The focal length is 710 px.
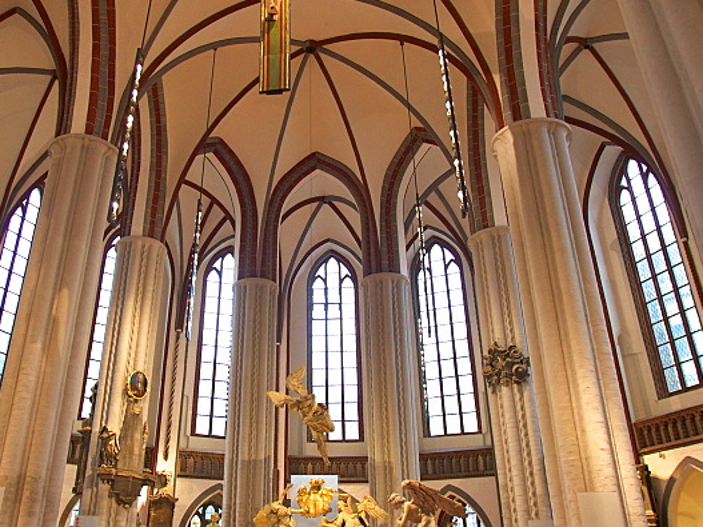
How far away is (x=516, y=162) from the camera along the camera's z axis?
10648 mm

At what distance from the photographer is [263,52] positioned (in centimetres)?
687

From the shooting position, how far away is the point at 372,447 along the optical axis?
1552cm

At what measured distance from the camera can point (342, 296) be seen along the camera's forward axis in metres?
24.2

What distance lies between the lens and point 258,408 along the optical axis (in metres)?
15.6

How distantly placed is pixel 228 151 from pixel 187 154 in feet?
5.86

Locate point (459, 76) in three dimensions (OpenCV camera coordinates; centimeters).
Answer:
(223, -393, 1506)

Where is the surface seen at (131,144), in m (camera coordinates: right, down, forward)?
(-4.79, -2.58, 14.99)

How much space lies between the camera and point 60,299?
31.1 feet

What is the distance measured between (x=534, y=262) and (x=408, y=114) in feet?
27.4

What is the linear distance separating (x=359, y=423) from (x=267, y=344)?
22.8 feet

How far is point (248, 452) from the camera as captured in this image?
594 inches

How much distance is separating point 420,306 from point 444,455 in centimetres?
557

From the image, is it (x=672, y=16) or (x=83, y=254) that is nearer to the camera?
(x=672, y=16)

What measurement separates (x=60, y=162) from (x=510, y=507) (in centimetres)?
990

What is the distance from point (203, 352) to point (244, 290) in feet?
20.9

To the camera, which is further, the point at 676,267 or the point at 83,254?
the point at 676,267

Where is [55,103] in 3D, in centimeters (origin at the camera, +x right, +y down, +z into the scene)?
(-720, -389, 1655)

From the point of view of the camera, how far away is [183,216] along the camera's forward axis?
21.4 metres

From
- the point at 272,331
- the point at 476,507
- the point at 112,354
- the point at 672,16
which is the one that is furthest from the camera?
the point at 476,507

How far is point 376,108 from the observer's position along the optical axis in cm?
1759

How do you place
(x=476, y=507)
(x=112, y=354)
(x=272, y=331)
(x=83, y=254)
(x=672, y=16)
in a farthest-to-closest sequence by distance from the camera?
(x=476, y=507) > (x=272, y=331) > (x=112, y=354) > (x=83, y=254) > (x=672, y=16)

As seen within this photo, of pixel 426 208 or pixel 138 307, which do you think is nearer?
pixel 138 307
